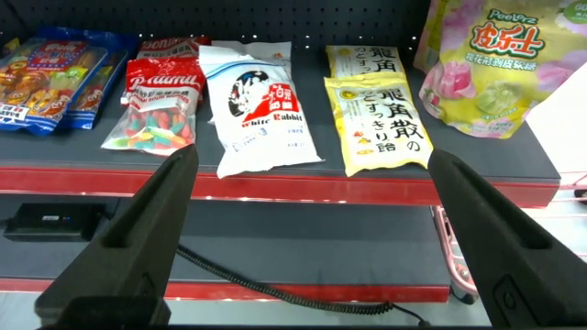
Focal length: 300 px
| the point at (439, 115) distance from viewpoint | 15 inches |
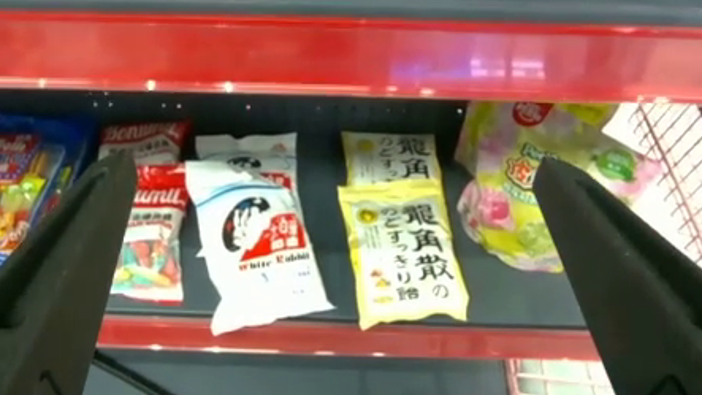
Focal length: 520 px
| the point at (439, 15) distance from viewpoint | 9 inches |
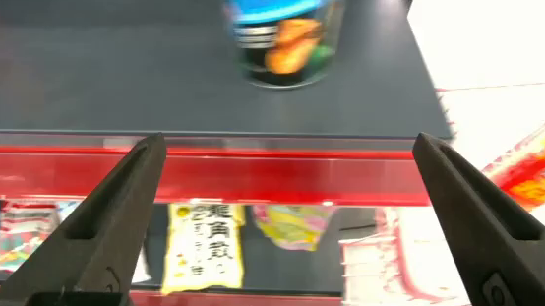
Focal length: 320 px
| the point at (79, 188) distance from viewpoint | 7 inches |
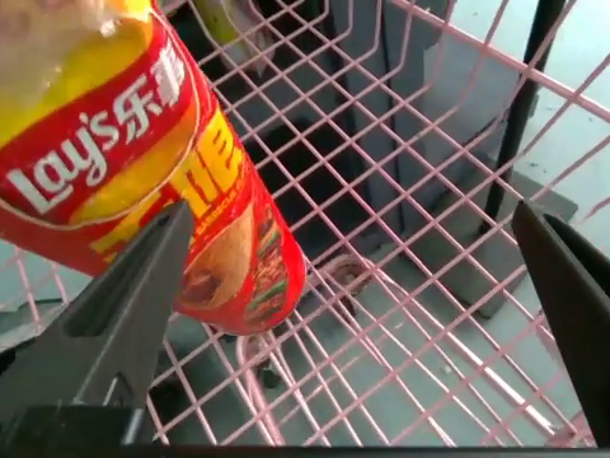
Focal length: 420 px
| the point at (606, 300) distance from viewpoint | 3 inches |
